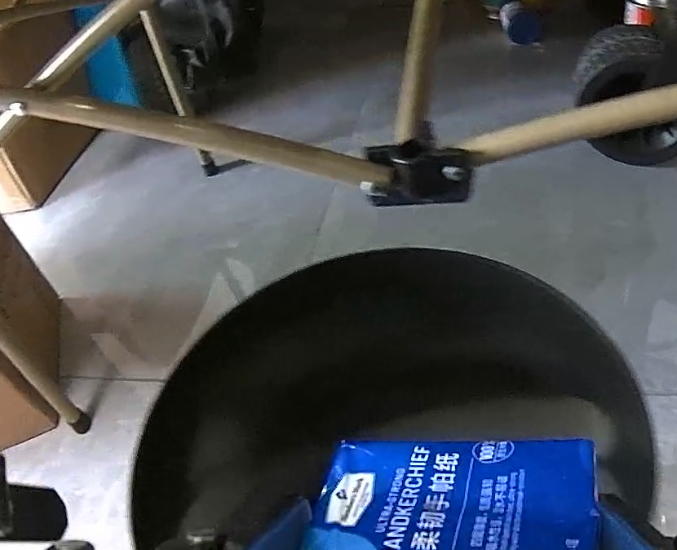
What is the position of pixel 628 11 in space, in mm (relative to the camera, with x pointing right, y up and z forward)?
(392, 395, 743)

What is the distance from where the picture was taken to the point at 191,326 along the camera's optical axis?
682mm

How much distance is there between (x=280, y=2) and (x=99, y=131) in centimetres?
51.2

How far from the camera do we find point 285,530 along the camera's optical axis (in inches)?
4.57

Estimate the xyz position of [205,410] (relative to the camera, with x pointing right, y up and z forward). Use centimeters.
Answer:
(-6.7, -6.5, 28.9)

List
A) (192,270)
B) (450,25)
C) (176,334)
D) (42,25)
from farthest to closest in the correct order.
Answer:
(450,25) > (42,25) > (192,270) > (176,334)

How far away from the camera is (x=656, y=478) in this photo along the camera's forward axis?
7.29 inches

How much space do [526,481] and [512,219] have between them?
590 mm

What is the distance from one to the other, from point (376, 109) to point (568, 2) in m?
0.502

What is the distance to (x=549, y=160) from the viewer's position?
0.745m

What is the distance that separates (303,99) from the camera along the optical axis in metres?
0.977

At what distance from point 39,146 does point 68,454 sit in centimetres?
57.9

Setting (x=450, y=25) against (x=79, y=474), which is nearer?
(x=79, y=474)

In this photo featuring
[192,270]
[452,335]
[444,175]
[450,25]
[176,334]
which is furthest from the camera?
[450,25]

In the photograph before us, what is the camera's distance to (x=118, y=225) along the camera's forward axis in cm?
85.6

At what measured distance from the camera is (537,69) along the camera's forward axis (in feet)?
2.992

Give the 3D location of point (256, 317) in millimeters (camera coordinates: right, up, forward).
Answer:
(-41, -20, 299)

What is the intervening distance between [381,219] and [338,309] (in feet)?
1.393

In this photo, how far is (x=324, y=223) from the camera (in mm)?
747

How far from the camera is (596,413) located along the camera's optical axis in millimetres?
249

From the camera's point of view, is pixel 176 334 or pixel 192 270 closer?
pixel 176 334

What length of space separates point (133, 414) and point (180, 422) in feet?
1.243
